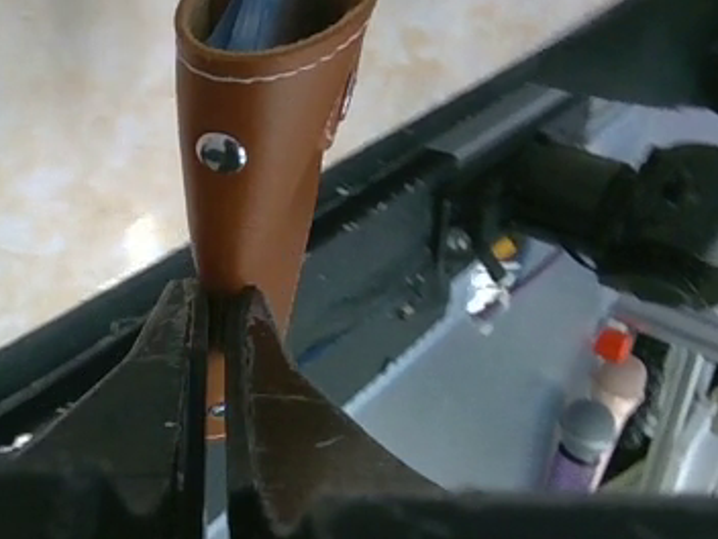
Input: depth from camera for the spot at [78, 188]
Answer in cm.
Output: roughly 28.1cm
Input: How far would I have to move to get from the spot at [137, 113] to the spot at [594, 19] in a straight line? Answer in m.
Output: roughly 0.148m
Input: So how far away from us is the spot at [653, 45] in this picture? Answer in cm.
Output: roughly 28.8cm
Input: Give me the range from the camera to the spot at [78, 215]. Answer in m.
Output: roughly 0.285m
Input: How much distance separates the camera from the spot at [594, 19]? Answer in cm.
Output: roughly 27.7cm
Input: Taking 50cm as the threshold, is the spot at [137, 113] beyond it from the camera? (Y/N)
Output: N
